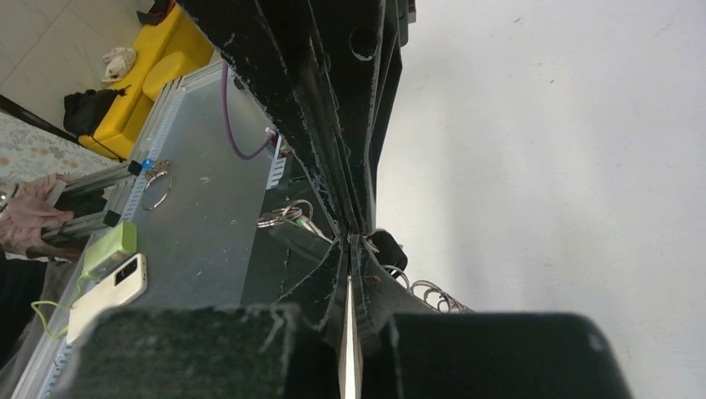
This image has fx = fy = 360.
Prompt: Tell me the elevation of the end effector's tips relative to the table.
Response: roughly 9.2 in

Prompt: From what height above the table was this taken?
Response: roughly 14.0 in

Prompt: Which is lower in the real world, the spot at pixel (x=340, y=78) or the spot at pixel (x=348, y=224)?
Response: the spot at pixel (x=348, y=224)

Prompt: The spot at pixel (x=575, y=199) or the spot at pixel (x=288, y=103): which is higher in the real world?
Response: the spot at pixel (x=288, y=103)

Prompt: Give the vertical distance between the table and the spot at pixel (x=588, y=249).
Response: roughly 0.0 in

